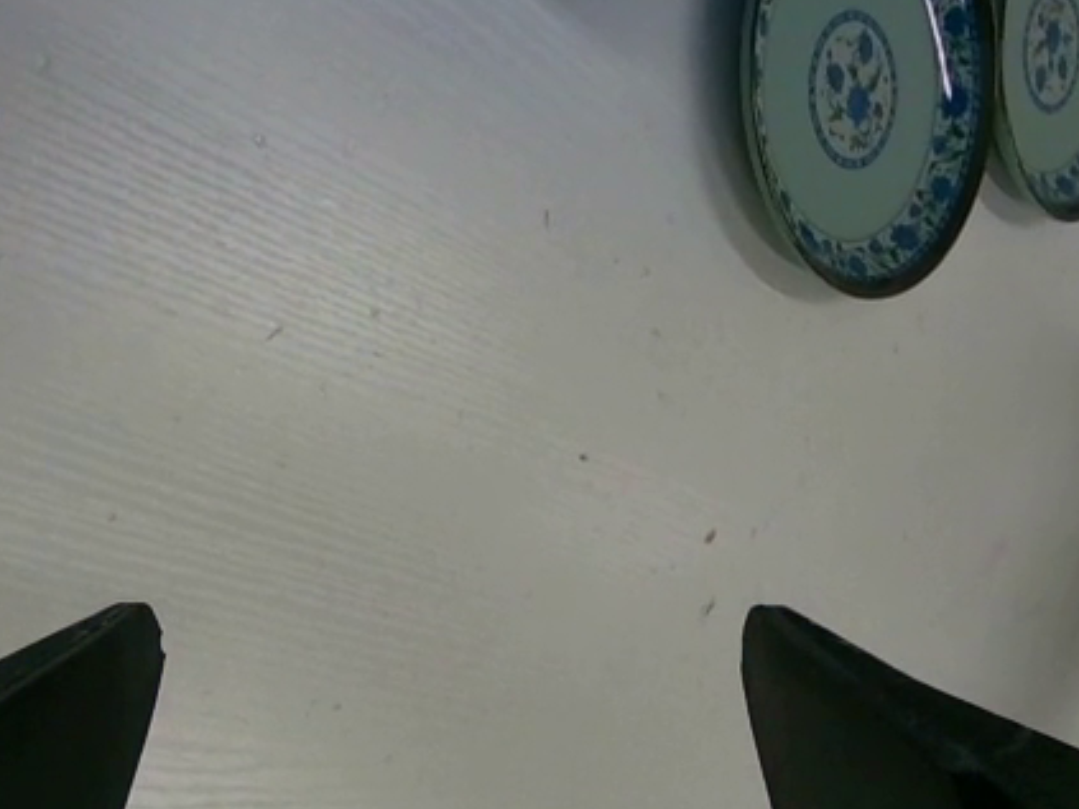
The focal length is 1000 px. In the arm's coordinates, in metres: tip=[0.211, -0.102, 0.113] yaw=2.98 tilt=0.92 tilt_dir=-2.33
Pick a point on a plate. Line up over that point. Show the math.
Plate: pixel (871, 67)
Spot straight below the gripper: (204, 515)
Offset right in the picture ≈ 0.249 m
Offset up in the picture ≈ 0.136 m
Picture right, in the arm's axes = (cos(yaw), sin(yaw)) = (cos(2.98), sin(2.98)) = (-0.987, 0.161)
Picture up, in the arm's axes = (-sin(yaw), cos(yaw)) = (-0.161, -0.987)
Move = offset right × picture right + offset up × picture up = 0.249 × (-0.987, 0.161) + 0.136 × (-0.161, -0.987) = (-0.268, -0.094) m
Goal = tip + move = (0.211, -0.102) + (-0.268, -0.094) = (-0.057, -0.196) m
Distance to move = √((-0.268)² + (-0.094)²) = 0.284 m
Lined up before the move (within 0.02 m)? 0.284 ≥ 0.02, so no
